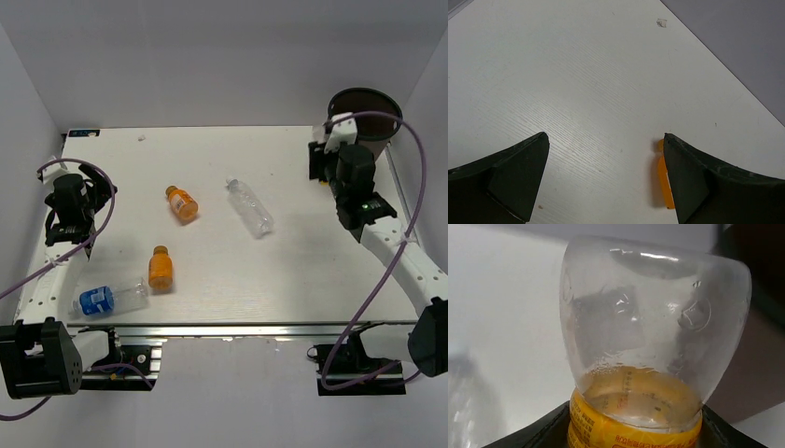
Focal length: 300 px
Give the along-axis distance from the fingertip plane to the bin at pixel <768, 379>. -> 3.4 inches
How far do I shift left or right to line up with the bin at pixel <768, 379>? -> 4.6 inches right
